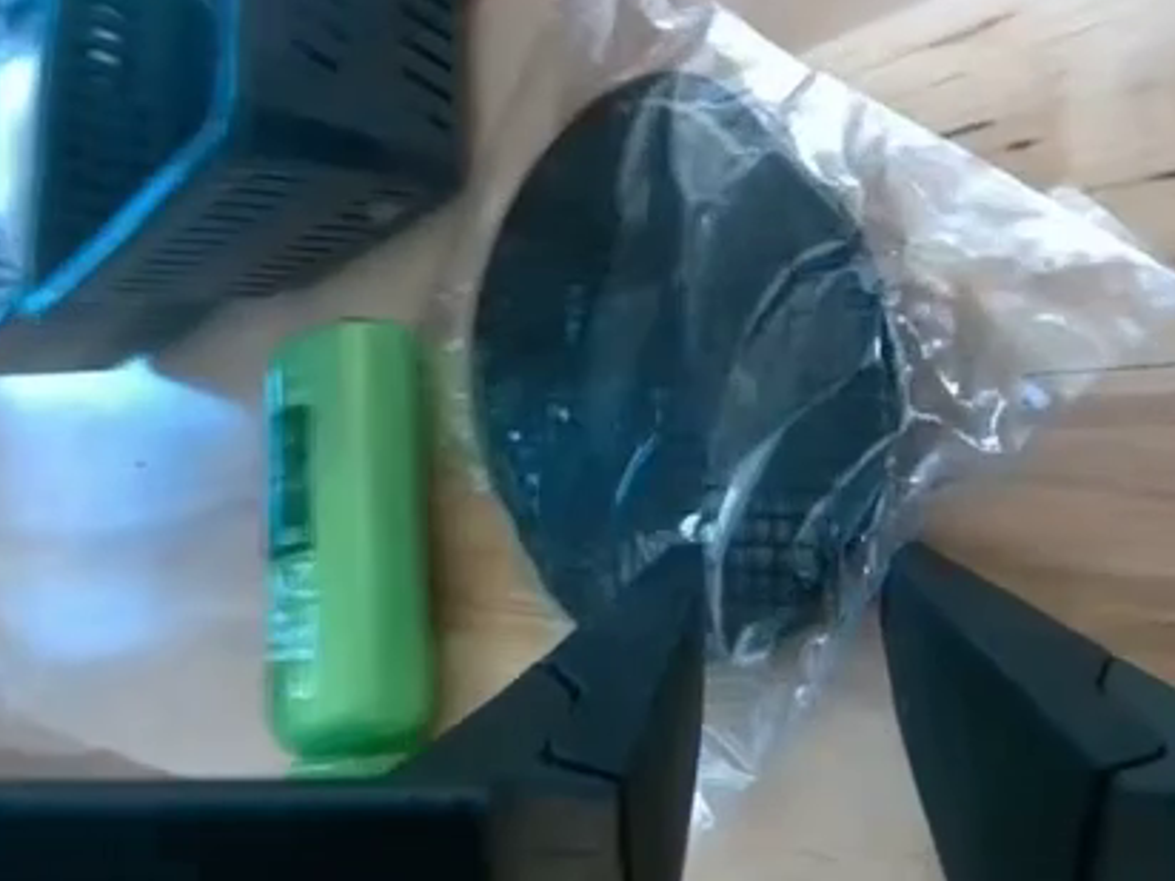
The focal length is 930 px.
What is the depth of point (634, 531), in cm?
13.0
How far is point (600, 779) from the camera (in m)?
0.06
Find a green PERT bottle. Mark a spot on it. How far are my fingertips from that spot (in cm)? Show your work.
Where the fingertips would meet: pixel (809, 574), depth ≈ 10.9 cm
Green PERT bottle: pixel (349, 648), depth ≈ 16.4 cm
Forward = object depth − fingertip depth = 16.4 − 10.9 = 5.5 cm
Right of the fingertips ≈ -7.7 cm
Down from the fingertips ≈ 2.3 cm
Straight-line distance = √(forward² + right² + down²) = √(5.5² + (-7.7)² + 2.3²) = 9.7 cm
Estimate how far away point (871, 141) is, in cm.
12.2
